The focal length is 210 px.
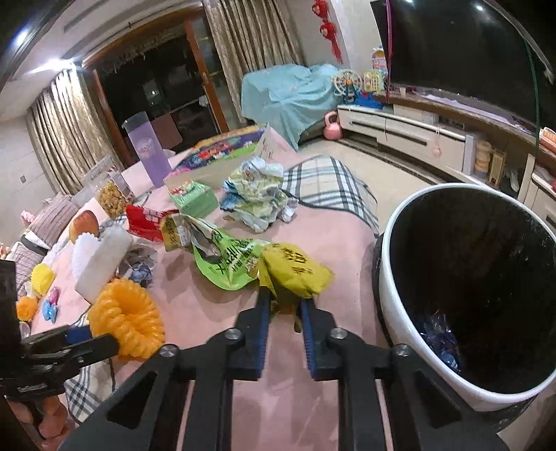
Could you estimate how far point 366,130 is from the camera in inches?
54.22

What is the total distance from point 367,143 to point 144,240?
66.15 inches

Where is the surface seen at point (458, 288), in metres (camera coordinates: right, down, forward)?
(0.223, 0.063, 0.197)

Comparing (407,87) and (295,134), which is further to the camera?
(295,134)

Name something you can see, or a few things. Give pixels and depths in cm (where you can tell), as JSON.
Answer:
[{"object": "bin", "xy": [392, 277], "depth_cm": 11.0}, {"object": "orange net", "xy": [128, 318]}, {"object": "green snack bag", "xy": [226, 263], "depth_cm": 17.3}, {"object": "yellow wrapper", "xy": [295, 271], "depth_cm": 10.8}]

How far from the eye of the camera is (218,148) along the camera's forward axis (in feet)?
1.19

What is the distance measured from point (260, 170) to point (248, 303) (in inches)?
5.00

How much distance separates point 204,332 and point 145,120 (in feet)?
1.59

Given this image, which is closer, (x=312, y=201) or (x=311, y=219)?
(x=311, y=219)

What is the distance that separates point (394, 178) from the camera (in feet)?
3.60

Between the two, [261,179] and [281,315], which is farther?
[261,179]

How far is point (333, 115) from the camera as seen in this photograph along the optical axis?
63.34 inches

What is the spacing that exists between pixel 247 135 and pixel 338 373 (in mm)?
408

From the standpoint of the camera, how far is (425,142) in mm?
931

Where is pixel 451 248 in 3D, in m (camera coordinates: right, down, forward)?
(0.191, 0.011, 0.186)

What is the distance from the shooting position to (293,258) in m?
0.12

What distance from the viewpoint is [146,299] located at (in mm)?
154

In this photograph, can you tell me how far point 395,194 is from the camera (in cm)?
100.0
